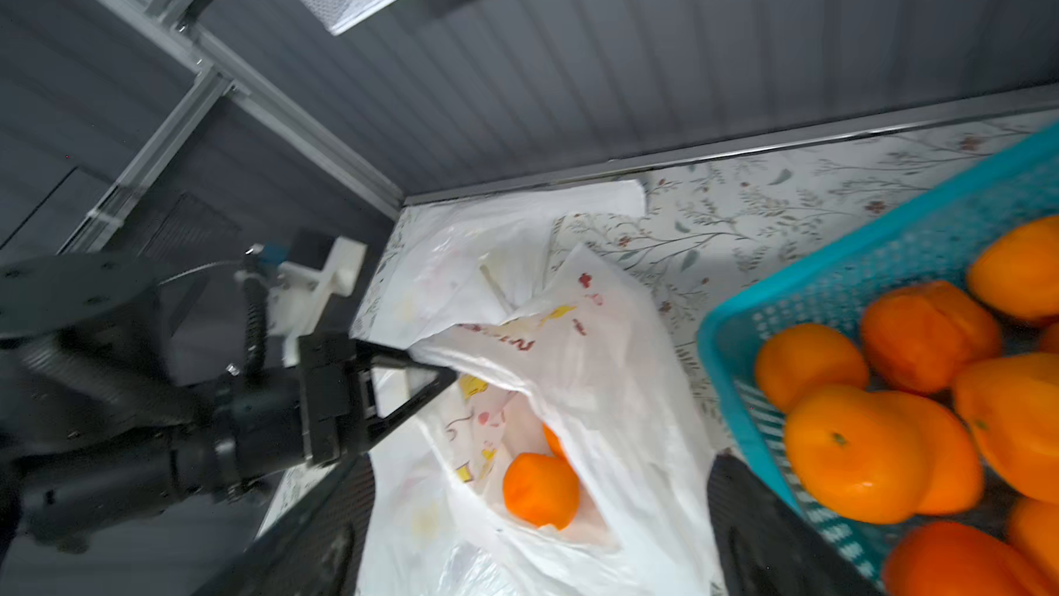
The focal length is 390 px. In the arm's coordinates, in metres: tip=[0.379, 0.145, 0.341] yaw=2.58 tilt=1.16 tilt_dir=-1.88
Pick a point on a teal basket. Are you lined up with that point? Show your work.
Teal basket: pixel (903, 253)
Going straight down, the gripper lands at: (743, 539)
Error right in the picture ≈ 0.163 m
Error up in the picture ≈ 0.157 m
Picture right, in the arm's axes = (cos(yaw), sin(yaw)) = (cos(2.58), sin(2.58)) = (-0.846, 0.533)
Picture up, in the arm's axes = (-sin(yaw), cos(yaw)) = (-0.533, -0.846)
Move = error right * picture right + error up * picture up = 0.163 * (-0.846, 0.533) + 0.157 * (-0.533, -0.846) = (-0.222, -0.046) m
Goal = tip + move = (0.379, 0.145) + (-0.222, -0.046) = (0.157, 0.099) m
Length of the move = sqrt((-0.222)^2 + (-0.046)^2) = 0.227 m
Lined up (within 0.02 m)? 0.227 >= 0.02, so no
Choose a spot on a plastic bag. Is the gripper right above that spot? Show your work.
Plastic bag: pixel (657, 565)
Going straight down, the gripper lands at: (743, 539)
Error right in the picture ≈ -0.031 m
Error up in the picture ≈ -0.016 m
Picture right, in the arm's axes = (cos(yaw), sin(yaw)) = (cos(2.58), sin(2.58)) = (-0.846, 0.533)
Picture up, in the arm's axes = (-sin(yaw), cos(yaw)) = (-0.533, -0.846)
Move = error right * picture right + error up * picture up = -0.031 * (-0.846, 0.533) + (-0.016) * (-0.533, -0.846) = (0.035, -0.003) m
Goal = tip + move = (0.379, 0.145) + (0.035, -0.003) = (0.414, 0.142) m
Length of the move = sqrt(0.035^2 + (-0.003)^2) = 0.035 m
Lined up (within 0.02 m)? 0.035 >= 0.02, so no
